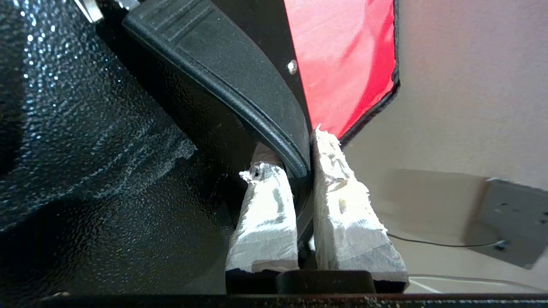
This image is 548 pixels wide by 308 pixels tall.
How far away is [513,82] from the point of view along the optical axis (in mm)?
296

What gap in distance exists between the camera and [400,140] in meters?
0.415

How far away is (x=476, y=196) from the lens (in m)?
0.413

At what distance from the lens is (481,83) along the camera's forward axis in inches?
12.26

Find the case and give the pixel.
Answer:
(107, 140)

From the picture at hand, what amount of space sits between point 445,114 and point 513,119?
6.9cm

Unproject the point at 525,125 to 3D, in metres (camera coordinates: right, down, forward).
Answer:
(0.291, -0.035, 0.319)

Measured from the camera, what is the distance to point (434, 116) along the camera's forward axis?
364mm

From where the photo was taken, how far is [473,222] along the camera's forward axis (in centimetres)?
44.8

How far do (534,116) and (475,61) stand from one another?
94 millimetres

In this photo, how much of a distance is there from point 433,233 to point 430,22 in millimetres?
386

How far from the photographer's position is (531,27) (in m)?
0.261

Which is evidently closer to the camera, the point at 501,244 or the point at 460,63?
the point at 460,63

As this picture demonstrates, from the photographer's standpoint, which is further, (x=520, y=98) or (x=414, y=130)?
(x=414, y=130)

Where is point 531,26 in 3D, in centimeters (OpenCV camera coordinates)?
(24.3, -12.3, 26.0)

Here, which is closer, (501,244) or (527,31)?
(527,31)

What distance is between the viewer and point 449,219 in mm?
471

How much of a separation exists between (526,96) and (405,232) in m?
0.335
